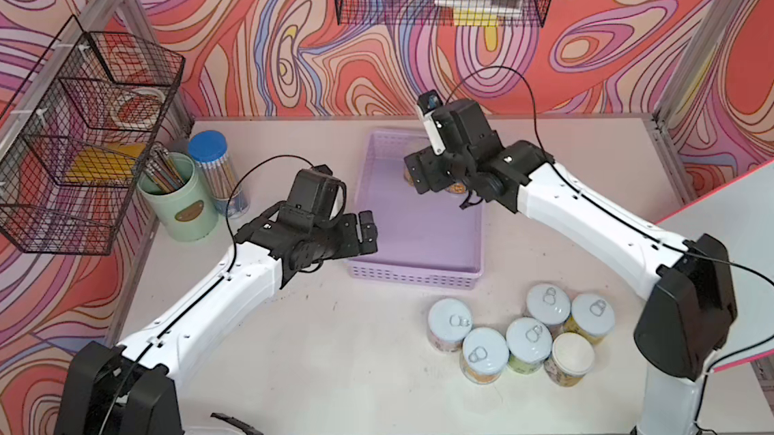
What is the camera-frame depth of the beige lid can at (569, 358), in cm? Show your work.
Edge pixels: (557, 383), (581, 334)
Actual span: about 8.8 cm
Span in pixels = sqrt((581 - 557)^2 + (383 - 334)^2) = 55 px
Focal length: about 500 px
Distance from the camera = focal length * actual span / span in pixels = 500 * 8.8 / 55 = 80.0 cm
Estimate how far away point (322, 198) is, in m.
0.67
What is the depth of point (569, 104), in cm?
124.3
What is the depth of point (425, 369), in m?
0.85
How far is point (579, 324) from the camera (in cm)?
84.8
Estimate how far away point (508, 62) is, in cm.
114.9
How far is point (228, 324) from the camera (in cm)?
50.7
